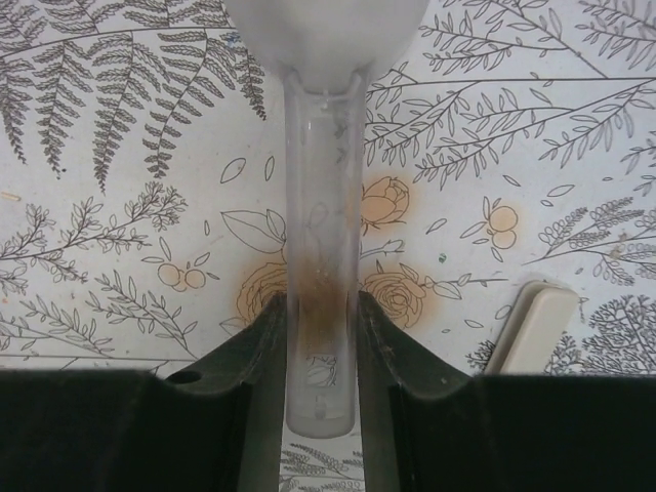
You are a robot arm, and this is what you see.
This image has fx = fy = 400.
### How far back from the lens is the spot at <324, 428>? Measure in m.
0.17 metres

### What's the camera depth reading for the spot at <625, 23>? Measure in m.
0.13 metres

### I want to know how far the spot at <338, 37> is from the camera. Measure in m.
0.12 metres

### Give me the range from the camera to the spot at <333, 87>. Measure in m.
0.13 metres

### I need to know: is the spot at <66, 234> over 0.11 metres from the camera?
yes

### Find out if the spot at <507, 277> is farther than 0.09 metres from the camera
yes

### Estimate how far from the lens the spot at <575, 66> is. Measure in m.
0.13 metres

